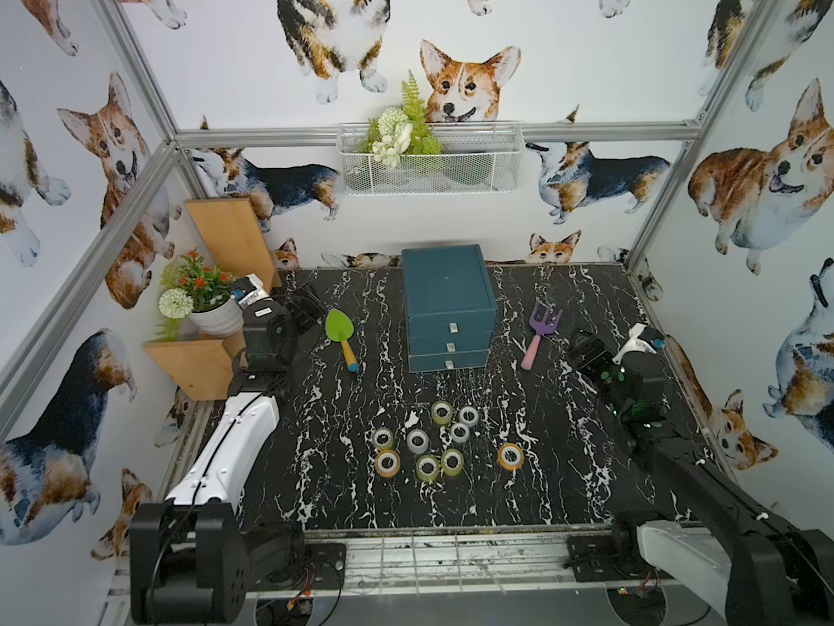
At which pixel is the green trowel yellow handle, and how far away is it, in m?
(338, 327), 1.103 m
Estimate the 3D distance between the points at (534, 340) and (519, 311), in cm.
11.0
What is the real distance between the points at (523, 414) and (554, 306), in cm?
34.7
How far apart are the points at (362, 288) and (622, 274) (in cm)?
76.5
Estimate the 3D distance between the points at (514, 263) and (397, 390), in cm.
56.7
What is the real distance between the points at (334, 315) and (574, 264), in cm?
72.9
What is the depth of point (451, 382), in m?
0.999
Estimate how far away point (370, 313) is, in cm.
114.0
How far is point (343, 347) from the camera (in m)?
1.042
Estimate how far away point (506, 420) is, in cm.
93.6
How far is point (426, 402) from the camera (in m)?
0.962
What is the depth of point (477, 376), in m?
1.012
